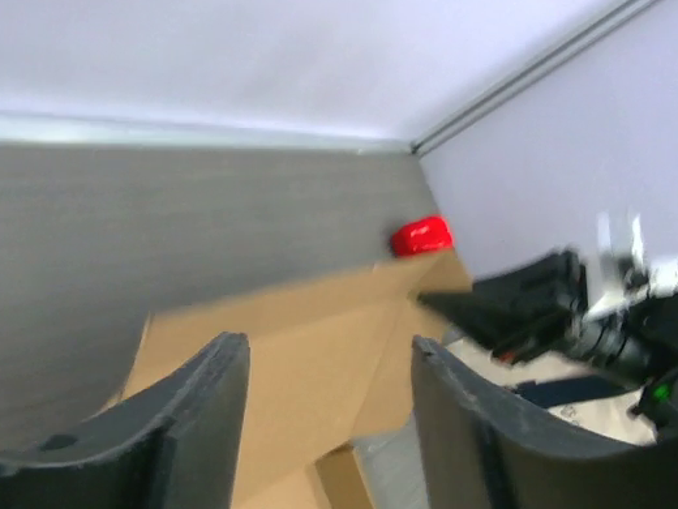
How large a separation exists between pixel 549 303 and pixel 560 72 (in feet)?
1.886

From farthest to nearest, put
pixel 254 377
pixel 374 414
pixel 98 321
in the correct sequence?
pixel 374 414, pixel 98 321, pixel 254 377

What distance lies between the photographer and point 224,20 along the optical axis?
489 millimetres

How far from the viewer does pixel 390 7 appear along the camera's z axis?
0.567m

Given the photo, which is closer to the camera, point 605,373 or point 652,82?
point 605,373

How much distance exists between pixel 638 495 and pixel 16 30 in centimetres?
50.3

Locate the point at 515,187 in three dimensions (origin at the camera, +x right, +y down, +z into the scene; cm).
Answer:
(30.6, -11.6, 89.2)

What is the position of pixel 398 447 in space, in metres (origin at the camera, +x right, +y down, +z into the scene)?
(0.076, 0.247, 0.646)

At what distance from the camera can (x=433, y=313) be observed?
45.3cm

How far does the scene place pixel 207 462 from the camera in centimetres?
9.1

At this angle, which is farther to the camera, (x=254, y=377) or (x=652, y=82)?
(x=652, y=82)

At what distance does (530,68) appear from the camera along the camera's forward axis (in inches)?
32.99

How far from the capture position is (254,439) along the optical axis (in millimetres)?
400

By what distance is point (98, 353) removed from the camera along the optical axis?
17.77 inches

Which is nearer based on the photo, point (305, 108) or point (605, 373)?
point (605, 373)

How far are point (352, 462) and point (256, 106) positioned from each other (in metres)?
0.446

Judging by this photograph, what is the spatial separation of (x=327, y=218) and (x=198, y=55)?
0.279m

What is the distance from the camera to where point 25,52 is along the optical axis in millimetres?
435

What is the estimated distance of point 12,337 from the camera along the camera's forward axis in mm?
412

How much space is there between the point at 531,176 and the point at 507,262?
156 millimetres

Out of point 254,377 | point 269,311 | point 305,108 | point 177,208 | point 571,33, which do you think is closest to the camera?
point 269,311

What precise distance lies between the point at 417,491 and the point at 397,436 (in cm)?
7.3

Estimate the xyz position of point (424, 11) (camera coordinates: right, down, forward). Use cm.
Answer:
(9.8, -27.8, 59.6)
